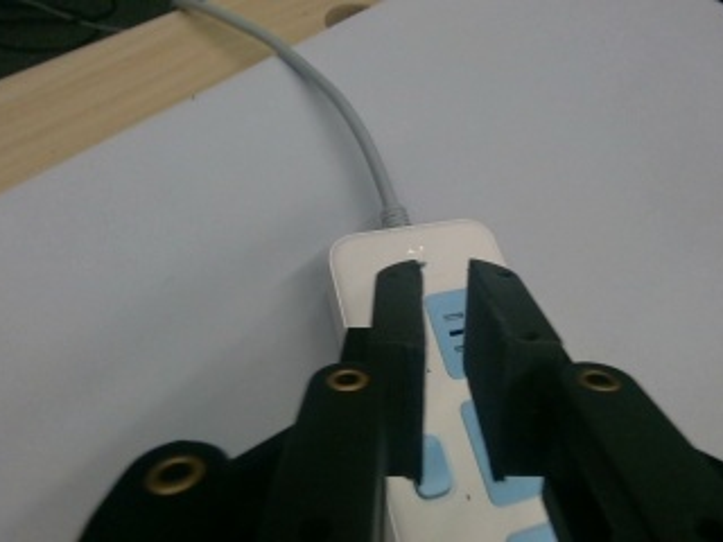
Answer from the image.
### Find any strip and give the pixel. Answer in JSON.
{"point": [416, 242]}

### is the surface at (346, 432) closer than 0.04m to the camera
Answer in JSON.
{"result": false}

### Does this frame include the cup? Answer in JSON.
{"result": false}

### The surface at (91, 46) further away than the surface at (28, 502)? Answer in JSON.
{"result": true}

